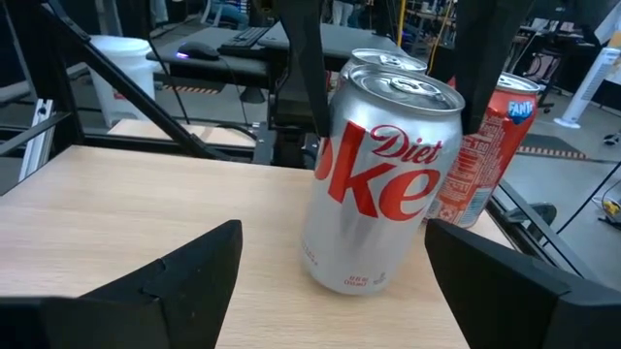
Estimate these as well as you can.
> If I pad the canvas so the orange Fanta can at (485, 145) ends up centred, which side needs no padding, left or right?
left
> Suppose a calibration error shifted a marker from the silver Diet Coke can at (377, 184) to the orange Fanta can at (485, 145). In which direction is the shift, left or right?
right
